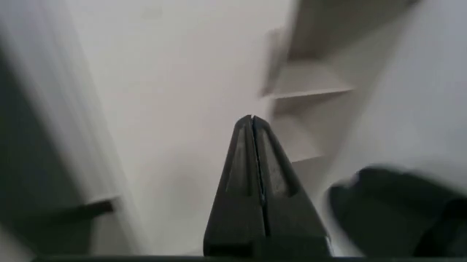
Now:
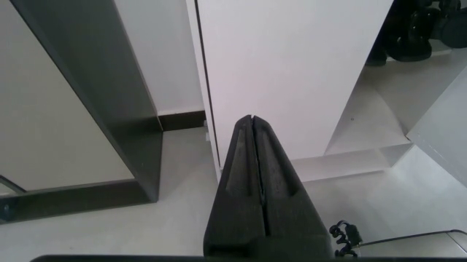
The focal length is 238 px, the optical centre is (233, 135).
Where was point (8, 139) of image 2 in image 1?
out of view
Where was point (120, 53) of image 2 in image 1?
out of view
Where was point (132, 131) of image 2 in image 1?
out of view
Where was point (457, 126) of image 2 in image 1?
out of view
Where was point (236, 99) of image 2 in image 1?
out of view
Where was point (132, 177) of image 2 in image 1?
out of view
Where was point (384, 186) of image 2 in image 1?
out of view
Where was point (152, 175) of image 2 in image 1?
out of view
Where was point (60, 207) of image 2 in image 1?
out of view
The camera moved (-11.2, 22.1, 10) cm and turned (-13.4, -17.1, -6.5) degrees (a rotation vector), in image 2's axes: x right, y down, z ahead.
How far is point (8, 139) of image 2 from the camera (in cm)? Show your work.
Same point in image 1: out of view, so can't triangulate
Depth ~ 27.0 cm
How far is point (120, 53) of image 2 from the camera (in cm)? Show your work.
Same point in image 1: out of view, so can't triangulate
Depth ~ 35.1 cm
